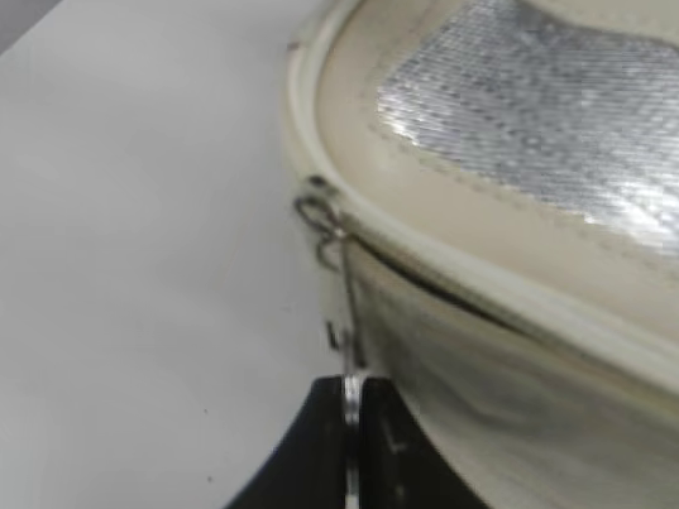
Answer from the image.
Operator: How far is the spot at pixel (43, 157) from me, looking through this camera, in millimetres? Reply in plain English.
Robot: Measured from the camera, the spot at pixel (43, 157) is 263 millimetres away.
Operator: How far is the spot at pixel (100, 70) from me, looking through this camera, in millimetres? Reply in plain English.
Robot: Measured from the camera, the spot at pixel (100, 70) is 283 millimetres away.
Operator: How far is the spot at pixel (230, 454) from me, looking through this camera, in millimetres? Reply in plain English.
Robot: Measured from the camera, the spot at pixel (230, 454) is 204 millimetres away.
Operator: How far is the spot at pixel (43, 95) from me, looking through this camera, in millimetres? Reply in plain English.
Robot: Measured from the camera, the spot at pixel (43, 95) is 278 millimetres away.
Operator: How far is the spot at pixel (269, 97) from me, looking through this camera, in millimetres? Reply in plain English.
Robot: Measured from the camera, the spot at pixel (269, 97) is 269 millimetres away.
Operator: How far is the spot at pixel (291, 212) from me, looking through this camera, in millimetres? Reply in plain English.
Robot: Measured from the camera, the spot at pixel (291, 212) is 243 millimetres away.
